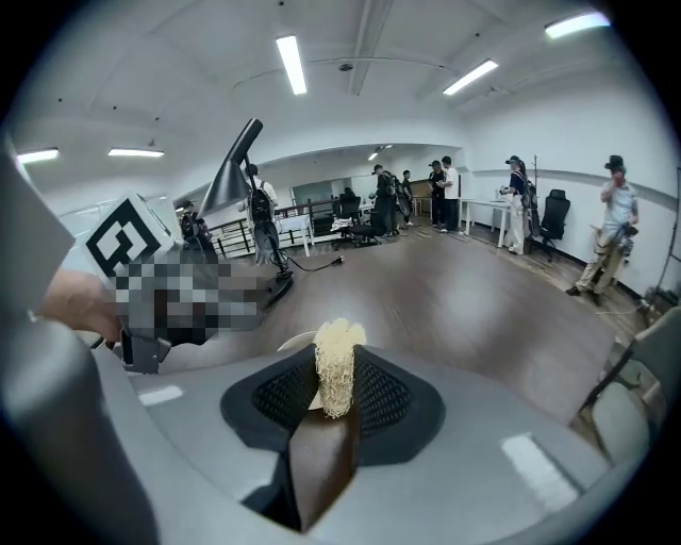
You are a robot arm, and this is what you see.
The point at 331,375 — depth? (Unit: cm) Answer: I'd estimate 9.6 cm.
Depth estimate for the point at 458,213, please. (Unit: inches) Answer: Looks like 129.5 in.
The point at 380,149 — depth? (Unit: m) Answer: Somewhere near 3.748 m.
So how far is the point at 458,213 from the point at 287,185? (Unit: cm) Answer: I get 448.7 cm.
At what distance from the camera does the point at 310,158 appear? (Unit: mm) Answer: Around 3781 mm.
